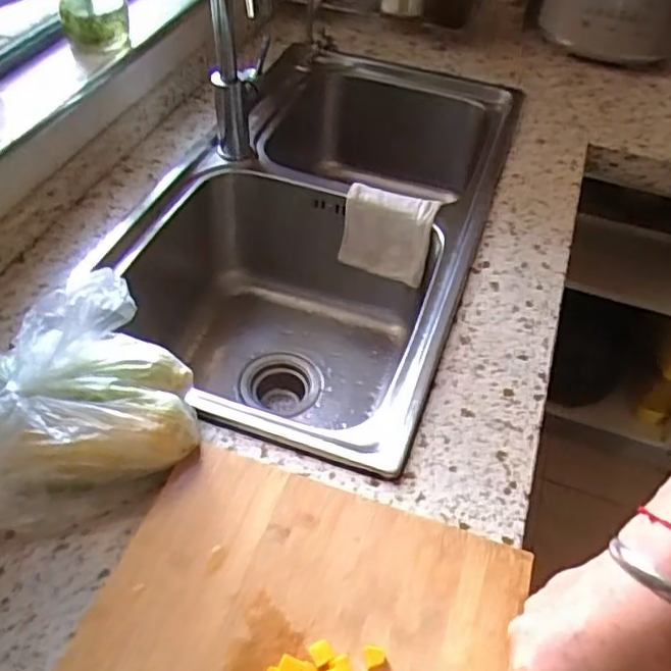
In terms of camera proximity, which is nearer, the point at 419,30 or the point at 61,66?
the point at 61,66

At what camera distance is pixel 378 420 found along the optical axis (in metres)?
0.603

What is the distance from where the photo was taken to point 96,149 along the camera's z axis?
82.1cm

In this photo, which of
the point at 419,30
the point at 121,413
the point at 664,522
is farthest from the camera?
the point at 419,30

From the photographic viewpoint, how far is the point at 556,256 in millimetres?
783

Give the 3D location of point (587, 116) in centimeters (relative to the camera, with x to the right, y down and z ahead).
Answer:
(39.2, -34.0, 101.3)

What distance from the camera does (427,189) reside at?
3.798 feet

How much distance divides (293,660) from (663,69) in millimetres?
1140

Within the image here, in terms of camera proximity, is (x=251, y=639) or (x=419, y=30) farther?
(x=419, y=30)

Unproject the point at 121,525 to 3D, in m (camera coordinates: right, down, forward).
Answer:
(-0.172, 0.153, 0.525)

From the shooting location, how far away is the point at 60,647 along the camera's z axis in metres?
0.464

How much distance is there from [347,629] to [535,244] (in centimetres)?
52.3

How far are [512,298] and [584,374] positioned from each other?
727mm

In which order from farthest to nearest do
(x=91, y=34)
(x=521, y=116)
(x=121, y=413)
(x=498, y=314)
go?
(x=521, y=116) > (x=91, y=34) > (x=498, y=314) > (x=121, y=413)

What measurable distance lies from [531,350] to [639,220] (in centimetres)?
81.8

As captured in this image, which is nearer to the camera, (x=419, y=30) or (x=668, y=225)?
(x=419, y=30)

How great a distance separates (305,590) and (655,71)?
42.18 inches

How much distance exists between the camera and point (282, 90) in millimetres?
1096

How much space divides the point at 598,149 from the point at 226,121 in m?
0.541

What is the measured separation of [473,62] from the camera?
1.108 metres

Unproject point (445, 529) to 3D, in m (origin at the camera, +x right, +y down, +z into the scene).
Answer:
(0.087, 0.154, 0.516)

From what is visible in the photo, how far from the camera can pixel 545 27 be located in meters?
1.123

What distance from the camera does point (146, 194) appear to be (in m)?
0.816
